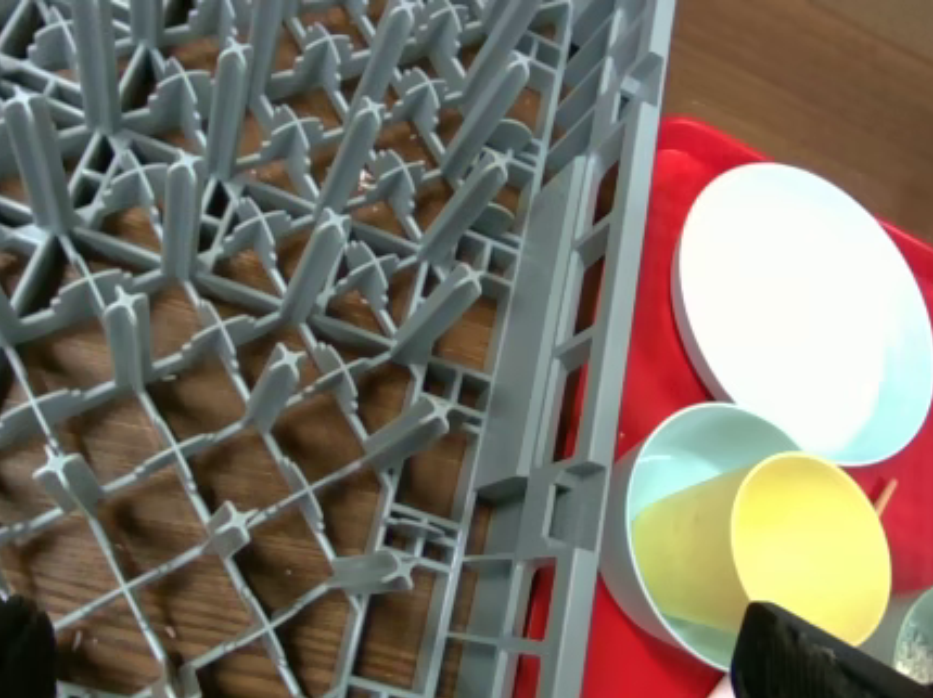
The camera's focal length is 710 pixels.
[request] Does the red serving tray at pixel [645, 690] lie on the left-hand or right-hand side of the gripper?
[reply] The red serving tray at pixel [645, 690]? right.
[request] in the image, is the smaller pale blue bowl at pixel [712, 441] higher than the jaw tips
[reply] Yes.
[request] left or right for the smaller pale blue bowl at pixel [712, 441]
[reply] For the smaller pale blue bowl at pixel [712, 441], it's right.
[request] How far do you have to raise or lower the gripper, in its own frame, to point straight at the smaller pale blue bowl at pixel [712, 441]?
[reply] The TCP, moving up or down in the gripper frame to center on the smaller pale blue bowl at pixel [712, 441], needs to go 0.101 m down.
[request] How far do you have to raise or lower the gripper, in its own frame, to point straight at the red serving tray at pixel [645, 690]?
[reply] Around 0.196 m down, I think.
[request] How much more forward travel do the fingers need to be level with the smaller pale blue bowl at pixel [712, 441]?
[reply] 0.229 m from the fingertips.
